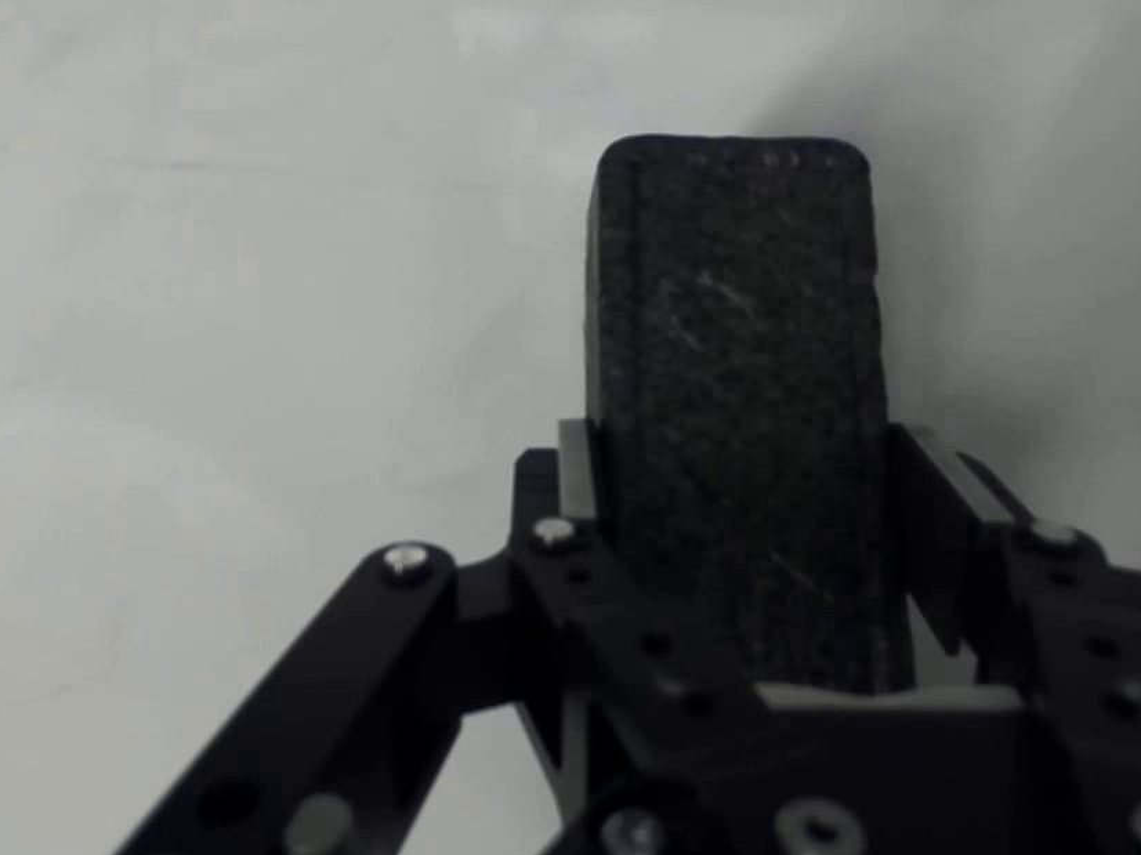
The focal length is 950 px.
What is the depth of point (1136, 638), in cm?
9.5
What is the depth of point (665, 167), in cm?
16.9
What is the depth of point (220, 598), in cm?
19.6
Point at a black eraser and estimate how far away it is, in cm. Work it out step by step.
Location: (742, 308)
Edges: (594, 428), (887, 402)
Size in the image = √((887 − 594)² + (428 − 402)²) = 294 px
Physical size ≈ 4.9 cm
Depth = focal length × physical size / size in the image = 950 × 4.9 / 294 = 15.8 cm
